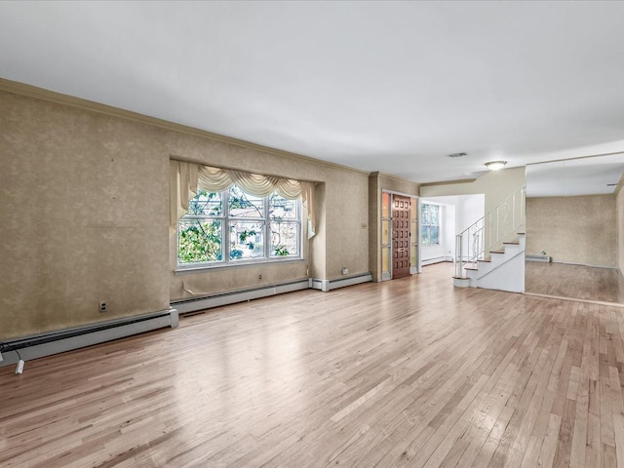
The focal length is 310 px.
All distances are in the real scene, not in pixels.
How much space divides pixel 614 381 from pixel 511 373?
81 cm

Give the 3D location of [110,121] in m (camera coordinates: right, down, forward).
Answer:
(-2.40, -1.34, 3.67)

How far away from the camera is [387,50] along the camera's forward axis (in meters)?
2.41

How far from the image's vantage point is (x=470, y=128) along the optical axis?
425cm

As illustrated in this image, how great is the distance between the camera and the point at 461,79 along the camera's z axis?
2873 mm

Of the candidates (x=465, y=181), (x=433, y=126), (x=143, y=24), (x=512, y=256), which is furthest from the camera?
(x=465, y=181)

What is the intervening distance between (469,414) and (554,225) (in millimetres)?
10977

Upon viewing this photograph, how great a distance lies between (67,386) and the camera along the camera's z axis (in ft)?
8.54

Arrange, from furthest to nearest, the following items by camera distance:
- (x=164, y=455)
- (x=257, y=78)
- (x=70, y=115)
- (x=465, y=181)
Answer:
(x=465, y=181)
(x=70, y=115)
(x=257, y=78)
(x=164, y=455)

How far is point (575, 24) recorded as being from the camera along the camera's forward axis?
2.08 meters

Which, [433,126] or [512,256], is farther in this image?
[512,256]

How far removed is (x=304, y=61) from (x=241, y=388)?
9.10ft

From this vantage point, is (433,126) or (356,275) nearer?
(433,126)

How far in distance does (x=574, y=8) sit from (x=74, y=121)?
14.9ft

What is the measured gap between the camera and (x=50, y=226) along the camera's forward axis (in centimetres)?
327

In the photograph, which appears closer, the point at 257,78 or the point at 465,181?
the point at 257,78

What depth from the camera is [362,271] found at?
757cm

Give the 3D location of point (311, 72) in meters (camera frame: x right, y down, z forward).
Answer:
(0.00, -1.45, 2.77)

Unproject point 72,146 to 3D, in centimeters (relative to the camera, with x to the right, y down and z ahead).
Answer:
(-264, -96, 340)

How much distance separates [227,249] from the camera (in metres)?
5.33

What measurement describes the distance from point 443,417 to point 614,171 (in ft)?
25.1

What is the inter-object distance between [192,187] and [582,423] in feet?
15.9

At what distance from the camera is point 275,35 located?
224 centimetres
